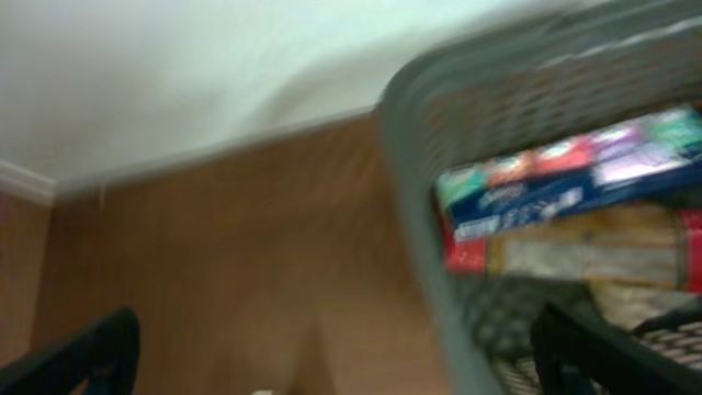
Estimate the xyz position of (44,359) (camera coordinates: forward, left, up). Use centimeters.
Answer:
(6.5, 5.6, -2.9)

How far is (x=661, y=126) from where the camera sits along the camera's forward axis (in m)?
0.376

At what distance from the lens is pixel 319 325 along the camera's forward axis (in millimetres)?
509

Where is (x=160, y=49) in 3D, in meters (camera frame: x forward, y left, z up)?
(0.411, 0.222, 0.173)

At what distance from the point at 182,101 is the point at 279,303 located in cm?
32.0

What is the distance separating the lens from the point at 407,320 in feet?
1.604

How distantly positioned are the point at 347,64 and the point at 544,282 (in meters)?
0.386

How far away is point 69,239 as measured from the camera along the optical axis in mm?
644

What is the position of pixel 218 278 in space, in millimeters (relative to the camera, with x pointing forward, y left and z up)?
(563, 211, -125)

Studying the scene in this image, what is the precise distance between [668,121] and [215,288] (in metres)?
0.623

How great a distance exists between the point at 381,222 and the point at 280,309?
19.9 centimetres

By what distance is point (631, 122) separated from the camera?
15.17 inches

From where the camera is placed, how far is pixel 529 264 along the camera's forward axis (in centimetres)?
40.1

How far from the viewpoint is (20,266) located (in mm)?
604

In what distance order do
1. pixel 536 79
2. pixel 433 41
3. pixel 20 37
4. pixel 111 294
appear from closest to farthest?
pixel 536 79 < pixel 20 37 < pixel 433 41 < pixel 111 294

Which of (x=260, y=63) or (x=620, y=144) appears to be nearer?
(x=620, y=144)

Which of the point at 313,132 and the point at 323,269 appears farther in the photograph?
the point at 313,132

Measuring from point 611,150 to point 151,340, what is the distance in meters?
0.672

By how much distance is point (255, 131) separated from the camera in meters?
0.593

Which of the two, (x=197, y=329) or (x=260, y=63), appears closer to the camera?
(x=260, y=63)

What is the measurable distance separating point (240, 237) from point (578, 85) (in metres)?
0.498

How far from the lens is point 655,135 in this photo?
1.229ft

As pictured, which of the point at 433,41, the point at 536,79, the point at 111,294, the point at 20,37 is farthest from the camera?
the point at 111,294
